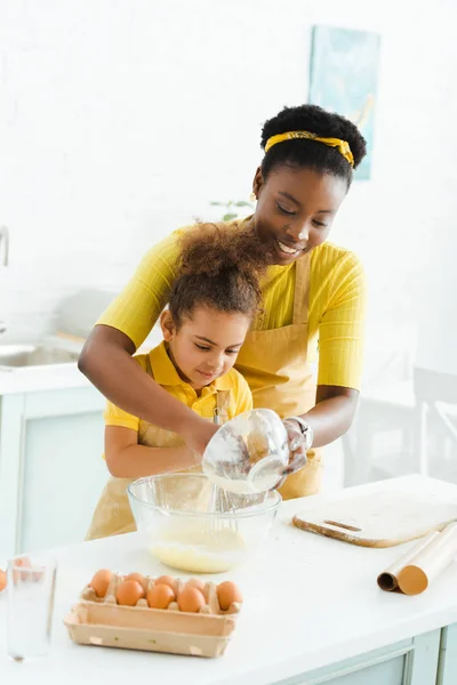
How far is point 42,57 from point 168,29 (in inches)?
20.7

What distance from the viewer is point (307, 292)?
6.27 ft

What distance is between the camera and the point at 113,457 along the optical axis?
69.2 inches

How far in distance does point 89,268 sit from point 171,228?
1.24 feet

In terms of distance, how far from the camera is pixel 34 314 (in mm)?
3318

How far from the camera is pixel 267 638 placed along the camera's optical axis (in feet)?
4.09

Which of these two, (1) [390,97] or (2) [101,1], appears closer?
(2) [101,1]

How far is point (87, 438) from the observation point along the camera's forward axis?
290cm

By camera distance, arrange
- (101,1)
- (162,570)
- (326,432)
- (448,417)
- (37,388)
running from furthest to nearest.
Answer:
1. (448,417)
2. (101,1)
3. (37,388)
4. (326,432)
5. (162,570)

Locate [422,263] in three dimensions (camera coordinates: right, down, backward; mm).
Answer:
(898, -368, -4422)

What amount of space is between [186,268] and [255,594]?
630 mm

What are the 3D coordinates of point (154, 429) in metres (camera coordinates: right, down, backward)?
(-0.14, 0.16, -1.78)

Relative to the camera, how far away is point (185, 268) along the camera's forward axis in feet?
5.77

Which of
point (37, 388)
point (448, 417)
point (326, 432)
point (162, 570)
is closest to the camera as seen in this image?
point (162, 570)

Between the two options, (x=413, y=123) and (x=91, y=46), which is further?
(x=413, y=123)

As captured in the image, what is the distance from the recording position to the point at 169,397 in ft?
5.24

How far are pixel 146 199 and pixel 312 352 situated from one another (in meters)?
1.67

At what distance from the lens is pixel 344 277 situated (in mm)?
1896

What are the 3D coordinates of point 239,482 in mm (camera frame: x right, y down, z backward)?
(16, 201, -1371)

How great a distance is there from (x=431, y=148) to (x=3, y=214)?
2086 millimetres

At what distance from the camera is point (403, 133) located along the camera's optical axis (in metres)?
4.25

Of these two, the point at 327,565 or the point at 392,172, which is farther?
the point at 392,172

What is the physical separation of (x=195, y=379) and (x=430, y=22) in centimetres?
304
